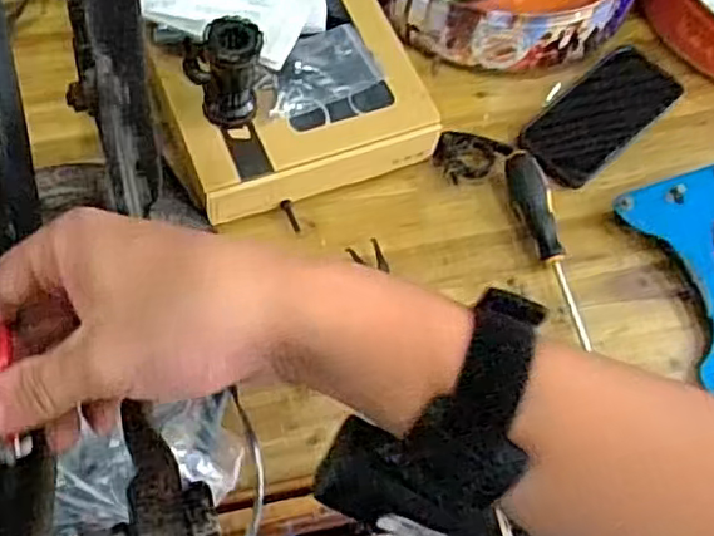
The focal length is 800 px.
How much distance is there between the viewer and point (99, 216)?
0.914 ft

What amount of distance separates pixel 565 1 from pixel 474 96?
0.421 feet

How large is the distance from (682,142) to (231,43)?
456mm

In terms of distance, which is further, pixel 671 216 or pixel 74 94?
pixel 671 216

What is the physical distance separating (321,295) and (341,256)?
46.0 cm

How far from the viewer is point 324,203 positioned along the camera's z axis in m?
0.74

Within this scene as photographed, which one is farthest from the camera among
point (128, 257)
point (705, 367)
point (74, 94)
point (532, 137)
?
point (532, 137)

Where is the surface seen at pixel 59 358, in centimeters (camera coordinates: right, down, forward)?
(-10.2, 3.1, 26.8)

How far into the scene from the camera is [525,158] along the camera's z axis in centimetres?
74.9

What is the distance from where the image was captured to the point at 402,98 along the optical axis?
0.72 m

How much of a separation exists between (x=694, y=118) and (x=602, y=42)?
0.12 metres

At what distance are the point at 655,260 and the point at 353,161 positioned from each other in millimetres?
286

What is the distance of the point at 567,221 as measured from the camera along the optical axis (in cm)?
73.9

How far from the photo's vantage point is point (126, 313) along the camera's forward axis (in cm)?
26.0

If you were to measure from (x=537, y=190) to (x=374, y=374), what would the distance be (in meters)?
0.51

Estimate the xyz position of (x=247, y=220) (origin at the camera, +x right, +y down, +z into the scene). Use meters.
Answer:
(-0.097, -0.043, 0.704)

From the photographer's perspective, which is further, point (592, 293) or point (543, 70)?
point (543, 70)

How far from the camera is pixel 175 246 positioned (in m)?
0.26

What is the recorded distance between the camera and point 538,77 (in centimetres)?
82.7

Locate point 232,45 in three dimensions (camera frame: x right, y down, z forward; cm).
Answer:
(-10.0, -17.8, 63.2)

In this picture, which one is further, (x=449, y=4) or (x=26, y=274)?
(x=449, y=4)

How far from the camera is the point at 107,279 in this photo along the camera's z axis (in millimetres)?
266

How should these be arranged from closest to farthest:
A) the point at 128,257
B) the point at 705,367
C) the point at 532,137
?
the point at 128,257, the point at 705,367, the point at 532,137
